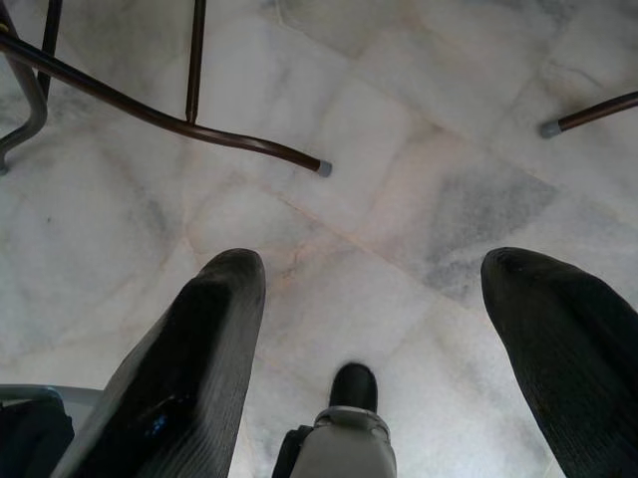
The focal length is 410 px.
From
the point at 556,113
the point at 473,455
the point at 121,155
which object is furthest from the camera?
the point at 121,155

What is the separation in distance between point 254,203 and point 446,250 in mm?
339

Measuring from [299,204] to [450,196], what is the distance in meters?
0.26

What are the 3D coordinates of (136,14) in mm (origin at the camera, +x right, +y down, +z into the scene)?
(-400, -478, 868)

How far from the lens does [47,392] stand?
0.32 meters

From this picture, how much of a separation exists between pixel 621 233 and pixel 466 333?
0.966 feet

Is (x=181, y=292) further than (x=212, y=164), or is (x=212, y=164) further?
(x=212, y=164)

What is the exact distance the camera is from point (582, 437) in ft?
0.21

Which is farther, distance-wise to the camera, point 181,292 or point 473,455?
point 473,455

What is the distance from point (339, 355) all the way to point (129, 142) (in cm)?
57.5

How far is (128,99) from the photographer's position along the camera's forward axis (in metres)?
0.55

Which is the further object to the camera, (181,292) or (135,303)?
(135,303)

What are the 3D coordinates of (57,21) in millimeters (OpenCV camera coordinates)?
(-491, -398, 747)

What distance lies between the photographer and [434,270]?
0.66 meters

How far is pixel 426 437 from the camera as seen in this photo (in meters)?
0.60

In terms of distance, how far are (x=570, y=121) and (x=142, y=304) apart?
782mm

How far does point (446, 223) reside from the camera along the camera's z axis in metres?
0.67

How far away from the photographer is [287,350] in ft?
2.15

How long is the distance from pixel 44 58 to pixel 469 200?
2.049 feet

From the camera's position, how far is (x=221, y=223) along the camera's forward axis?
2.362 feet

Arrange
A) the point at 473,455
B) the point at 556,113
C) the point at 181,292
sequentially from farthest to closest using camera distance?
the point at 556,113, the point at 473,455, the point at 181,292

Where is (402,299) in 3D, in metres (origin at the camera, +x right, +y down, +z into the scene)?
(0.133, 0.106, 0.651)

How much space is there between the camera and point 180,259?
716 millimetres
